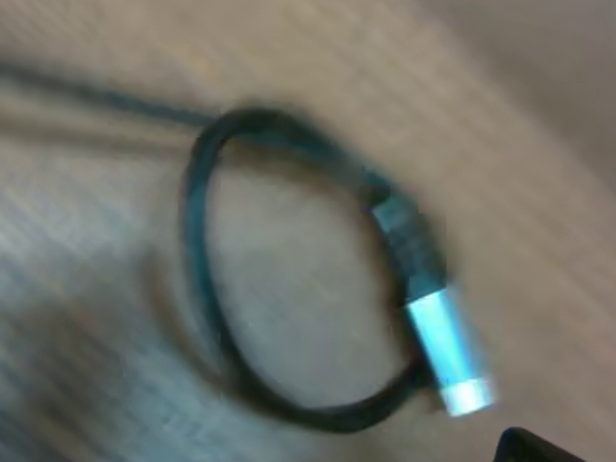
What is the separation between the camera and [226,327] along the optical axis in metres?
0.124

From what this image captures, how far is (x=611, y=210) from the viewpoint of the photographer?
182mm

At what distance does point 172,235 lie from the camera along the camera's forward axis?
4.90 inches

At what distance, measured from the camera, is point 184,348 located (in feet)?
0.390

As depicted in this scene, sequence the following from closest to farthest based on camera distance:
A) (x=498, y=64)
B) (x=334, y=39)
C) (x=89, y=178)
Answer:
(x=89, y=178) → (x=334, y=39) → (x=498, y=64)

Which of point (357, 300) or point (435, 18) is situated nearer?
point (357, 300)

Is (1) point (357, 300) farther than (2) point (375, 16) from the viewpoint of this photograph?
No

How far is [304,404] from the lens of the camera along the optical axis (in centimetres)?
12.6

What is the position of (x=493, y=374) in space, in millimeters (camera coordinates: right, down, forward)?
(45, 36, 149)

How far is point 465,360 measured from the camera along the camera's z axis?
140 millimetres

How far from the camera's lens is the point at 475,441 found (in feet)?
0.464

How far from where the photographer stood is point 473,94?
174 mm

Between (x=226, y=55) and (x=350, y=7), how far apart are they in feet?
0.138

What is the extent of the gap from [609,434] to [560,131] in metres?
0.085

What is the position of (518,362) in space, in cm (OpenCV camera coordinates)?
(5.2, 3.3, 15.3)

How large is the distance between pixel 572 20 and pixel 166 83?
0.109 meters

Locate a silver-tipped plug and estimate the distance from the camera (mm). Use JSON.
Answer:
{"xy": [443, 346], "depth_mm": 139}

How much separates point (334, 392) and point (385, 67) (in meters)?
0.089
